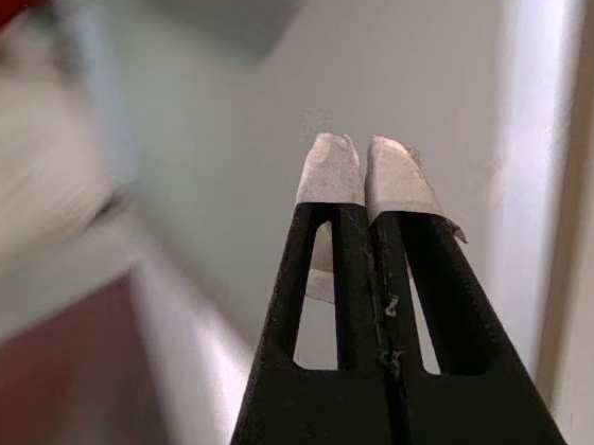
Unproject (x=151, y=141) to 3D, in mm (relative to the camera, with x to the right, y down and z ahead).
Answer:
(-153, -86, 721)

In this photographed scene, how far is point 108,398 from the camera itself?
918mm

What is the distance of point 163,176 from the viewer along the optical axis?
2.396 feet

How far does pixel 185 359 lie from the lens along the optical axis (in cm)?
98.3

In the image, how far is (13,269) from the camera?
2.494ft

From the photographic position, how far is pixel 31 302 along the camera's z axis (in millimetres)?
779

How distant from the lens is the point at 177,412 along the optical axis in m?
1.016

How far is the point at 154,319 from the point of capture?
91.8 cm

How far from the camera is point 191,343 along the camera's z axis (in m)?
0.978

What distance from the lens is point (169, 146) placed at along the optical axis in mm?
690

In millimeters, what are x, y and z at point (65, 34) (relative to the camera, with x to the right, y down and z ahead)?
(-265, -216, 778)
